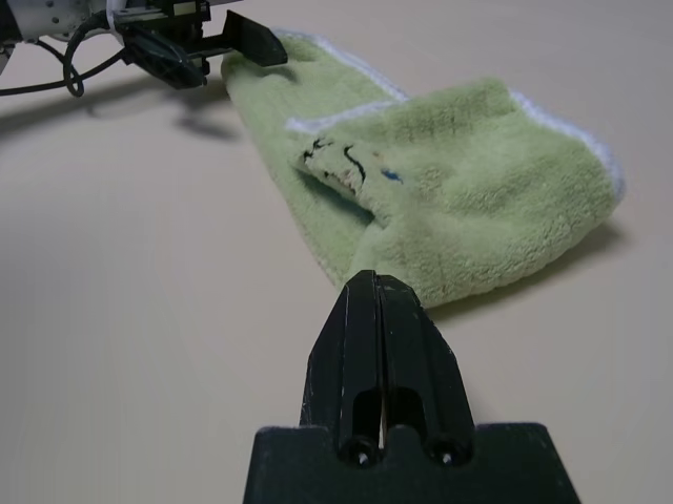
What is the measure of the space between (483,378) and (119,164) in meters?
0.266

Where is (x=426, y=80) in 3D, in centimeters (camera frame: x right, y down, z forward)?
(8.4, -15.3, 36.1)

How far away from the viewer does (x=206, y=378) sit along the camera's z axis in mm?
163

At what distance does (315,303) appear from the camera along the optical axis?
0.616ft

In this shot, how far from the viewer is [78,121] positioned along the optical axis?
1.121 feet

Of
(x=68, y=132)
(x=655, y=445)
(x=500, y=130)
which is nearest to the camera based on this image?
(x=655, y=445)

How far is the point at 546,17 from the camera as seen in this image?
0.481 meters

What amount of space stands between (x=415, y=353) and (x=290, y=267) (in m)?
0.126

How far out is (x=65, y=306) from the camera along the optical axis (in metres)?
0.194

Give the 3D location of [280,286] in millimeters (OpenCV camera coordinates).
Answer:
(-24, 15, 197)

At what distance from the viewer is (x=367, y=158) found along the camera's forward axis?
188 mm

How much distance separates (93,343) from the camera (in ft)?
0.585

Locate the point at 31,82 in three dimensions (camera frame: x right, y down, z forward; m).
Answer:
(-0.305, -0.176, 0.418)

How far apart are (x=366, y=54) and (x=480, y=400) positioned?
0.371 meters

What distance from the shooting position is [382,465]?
0.061 metres

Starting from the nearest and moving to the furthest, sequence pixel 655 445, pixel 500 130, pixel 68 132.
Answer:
pixel 655 445 → pixel 500 130 → pixel 68 132

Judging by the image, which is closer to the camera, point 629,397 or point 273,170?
point 629,397

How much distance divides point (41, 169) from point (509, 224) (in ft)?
0.999

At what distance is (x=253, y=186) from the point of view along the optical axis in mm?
258

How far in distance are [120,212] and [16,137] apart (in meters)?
0.166

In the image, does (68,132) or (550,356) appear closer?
(550,356)

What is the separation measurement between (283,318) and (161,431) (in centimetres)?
6.3
